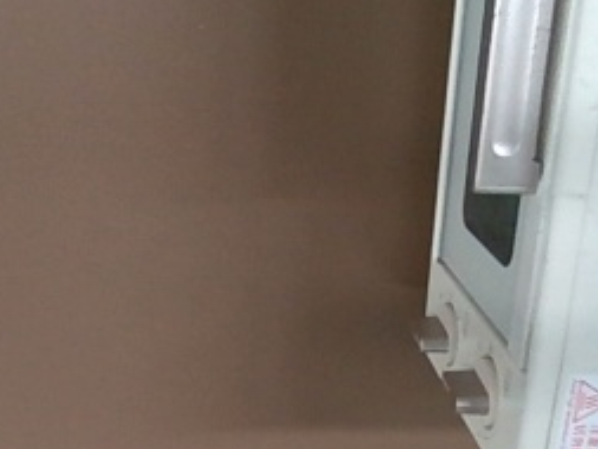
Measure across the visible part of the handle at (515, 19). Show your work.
Physical span ≈ 2.5 cm
Edges: (489, 16), (552, 25)
Span in pixels = √((552 − 489)² + (25 − 16)²) = 64 px
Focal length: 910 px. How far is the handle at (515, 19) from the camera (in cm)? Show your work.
Depth = focal length × physical span ÷ span in pixels = 910 × 2.5 ÷ 64 = 35.5 cm
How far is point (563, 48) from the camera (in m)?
0.35
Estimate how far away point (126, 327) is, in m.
0.61
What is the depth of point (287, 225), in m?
0.59
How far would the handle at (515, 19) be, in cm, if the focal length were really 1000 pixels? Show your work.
Depth = focal length × physical span ÷ span in pixels = 1000 × 2.5 ÷ 64 = 39.1 cm
